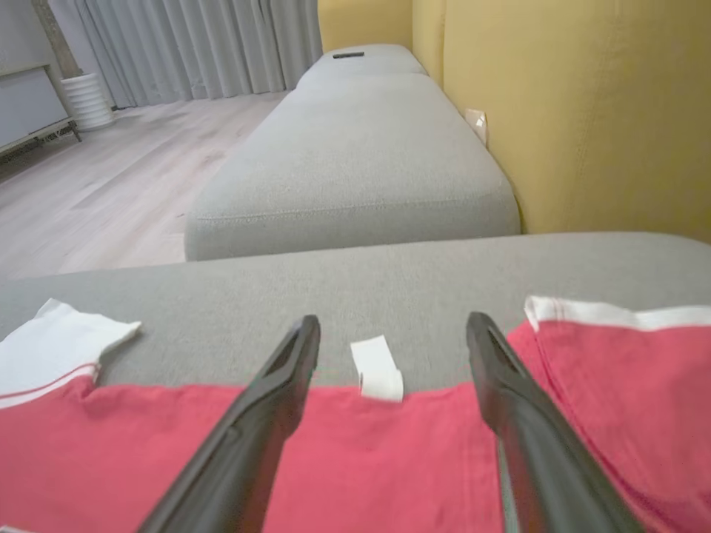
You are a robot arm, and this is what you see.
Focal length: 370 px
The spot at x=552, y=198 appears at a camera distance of 0.518 m.
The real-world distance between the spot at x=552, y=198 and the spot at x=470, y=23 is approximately 0.673 m.
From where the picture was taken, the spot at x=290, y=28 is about 3.277 m away.
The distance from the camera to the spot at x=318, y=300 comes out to 0.312 m.
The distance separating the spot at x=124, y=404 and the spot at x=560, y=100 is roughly 0.561 m.
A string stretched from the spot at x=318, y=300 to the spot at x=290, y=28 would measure 3.638 m.
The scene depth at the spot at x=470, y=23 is 0.945 m.
